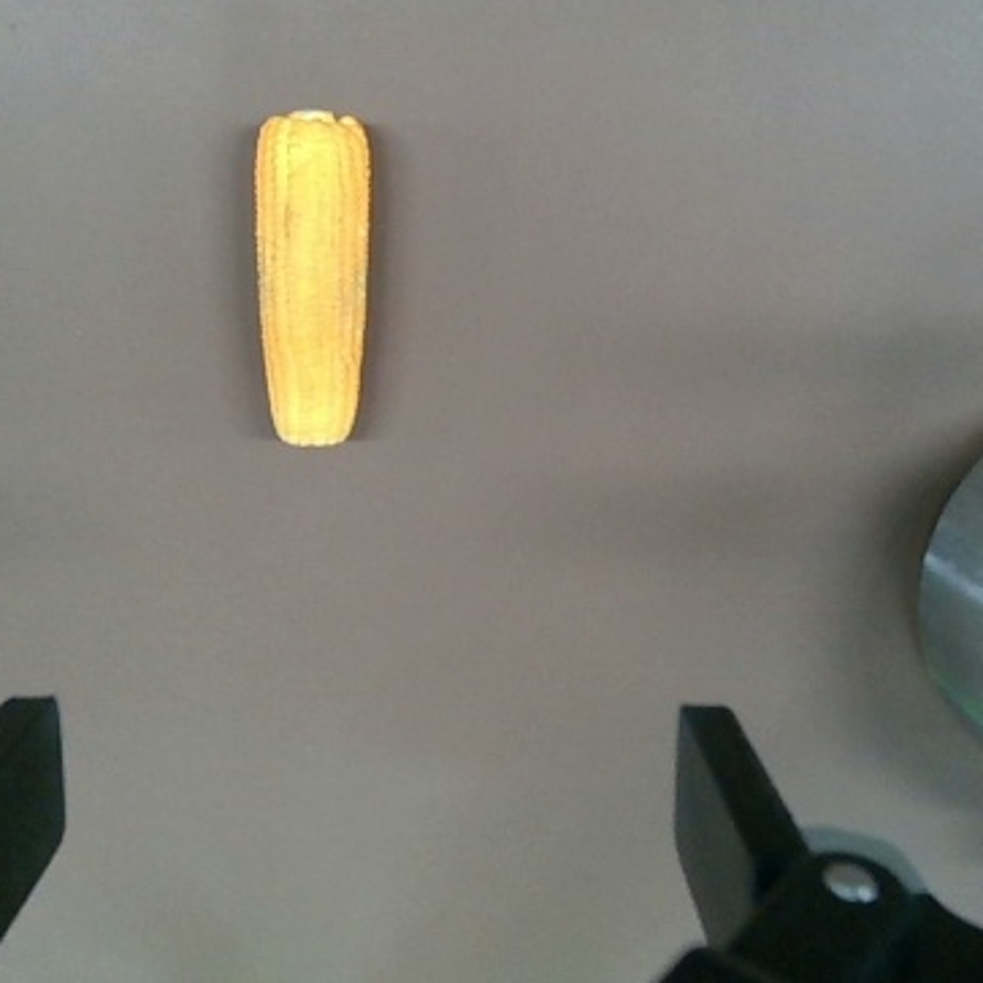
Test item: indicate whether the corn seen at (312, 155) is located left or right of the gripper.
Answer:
left
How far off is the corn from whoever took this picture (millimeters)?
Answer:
459 millimetres
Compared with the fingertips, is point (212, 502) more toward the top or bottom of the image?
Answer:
top
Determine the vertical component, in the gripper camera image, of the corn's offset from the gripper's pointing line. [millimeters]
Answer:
109 millimetres up
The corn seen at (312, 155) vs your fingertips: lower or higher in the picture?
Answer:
higher
